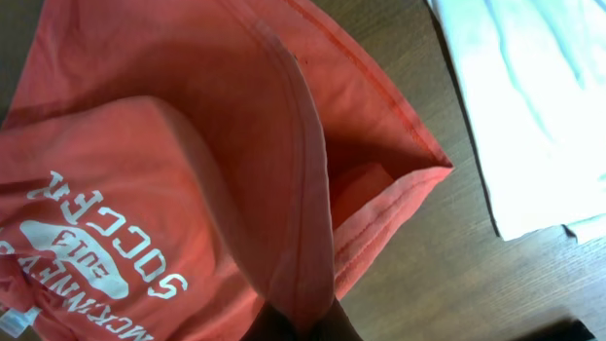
Prompt: Measure the straight-line distance from pixel [561, 249] to pixel [113, 111]. Report lengths in millimetres. No need to be exact.
Response: 411 millimetres

Prompt: I want to know how far pixel [561, 249] is from the camera. Report lengths in millimetres. No need to be exact.
Response: 281 millimetres

Prompt: What is the depth value of pixel [86, 27] in millimetres? No need to be exact.
Response: 270 millimetres

